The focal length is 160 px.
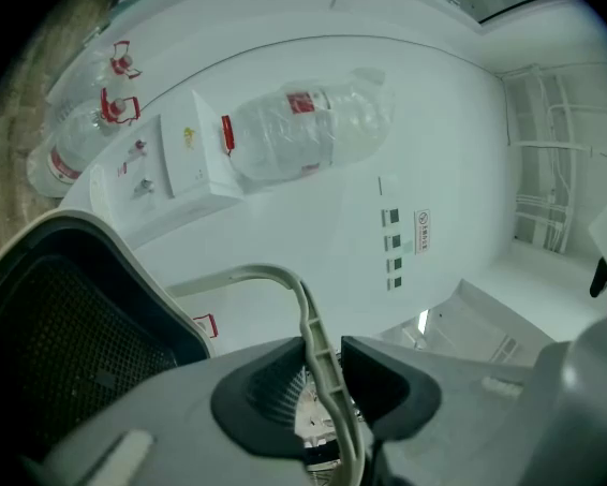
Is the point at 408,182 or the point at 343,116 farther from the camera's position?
the point at 408,182

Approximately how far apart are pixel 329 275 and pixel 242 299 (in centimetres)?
43.1

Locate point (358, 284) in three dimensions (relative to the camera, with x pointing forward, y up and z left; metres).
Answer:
(0.775, -0.214, -0.281)

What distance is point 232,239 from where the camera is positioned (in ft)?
2.102

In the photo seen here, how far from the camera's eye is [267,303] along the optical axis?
0.746 m

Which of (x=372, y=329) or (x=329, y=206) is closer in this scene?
(x=329, y=206)

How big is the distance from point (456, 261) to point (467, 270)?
0.231 metres

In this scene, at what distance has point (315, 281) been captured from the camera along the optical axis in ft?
2.435

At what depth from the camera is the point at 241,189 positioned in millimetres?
585

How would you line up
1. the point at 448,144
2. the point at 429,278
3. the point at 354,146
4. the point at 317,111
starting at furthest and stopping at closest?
1. the point at 429,278
2. the point at 448,144
3. the point at 354,146
4. the point at 317,111

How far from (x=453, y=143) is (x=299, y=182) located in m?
0.865

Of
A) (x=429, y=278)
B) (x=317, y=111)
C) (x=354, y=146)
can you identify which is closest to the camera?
(x=317, y=111)

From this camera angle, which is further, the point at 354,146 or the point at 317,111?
the point at 354,146

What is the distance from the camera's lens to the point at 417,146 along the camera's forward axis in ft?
1.939

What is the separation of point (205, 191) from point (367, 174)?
586mm

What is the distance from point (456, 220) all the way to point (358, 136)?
0.854 metres

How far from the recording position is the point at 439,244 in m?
0.762

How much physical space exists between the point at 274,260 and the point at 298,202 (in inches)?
10.34

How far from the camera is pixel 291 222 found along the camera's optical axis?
648 millimetres

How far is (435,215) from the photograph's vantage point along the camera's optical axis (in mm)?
705

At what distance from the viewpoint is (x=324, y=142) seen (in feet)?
1.253

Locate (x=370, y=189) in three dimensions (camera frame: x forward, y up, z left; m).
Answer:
(0.638, 0.233, -0.280)

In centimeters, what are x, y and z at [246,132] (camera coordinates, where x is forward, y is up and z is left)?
(35.4, 27.1, 14.4)
